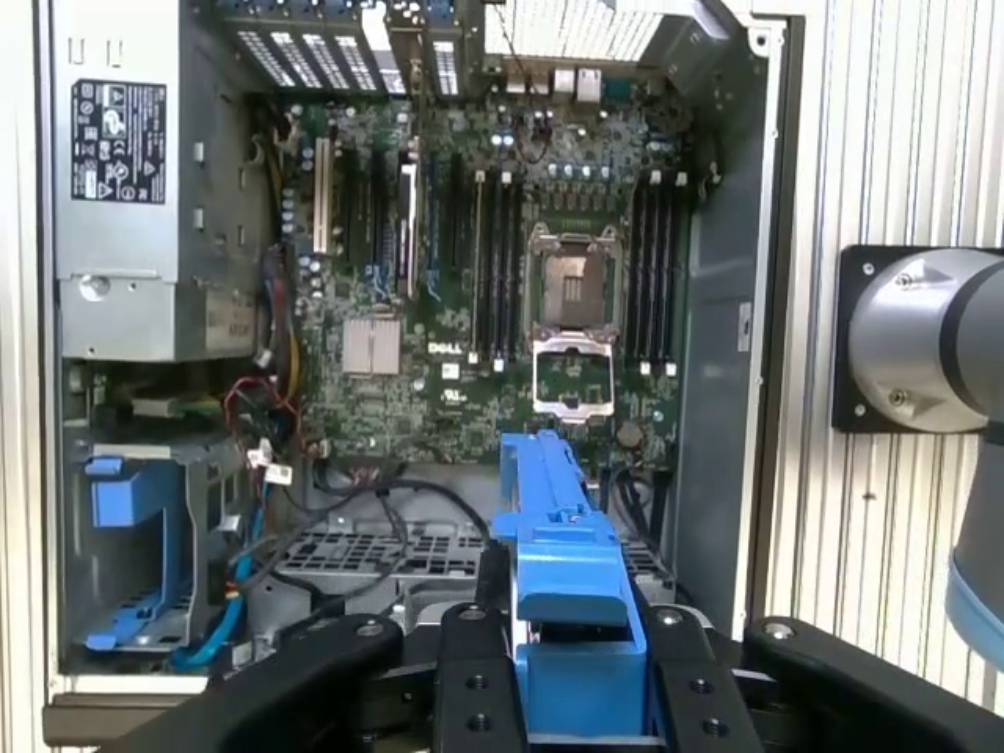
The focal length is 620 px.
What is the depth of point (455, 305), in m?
0.50
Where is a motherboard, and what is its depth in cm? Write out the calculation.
Position in the image: (490, 247)
Endpoints: (297, 275), (684, 275)
Size in pixels = 684 - 297 = 387 px
Physical size ≈ 30.9 cm
Distance from the camera = focal length · physical size / size in pixels = 620 · 30.9 / 387 = 49.5 cm
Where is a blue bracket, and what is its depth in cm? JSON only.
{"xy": [581, 683], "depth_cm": 10.5}
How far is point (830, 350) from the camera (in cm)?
54.3
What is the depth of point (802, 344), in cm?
54.1
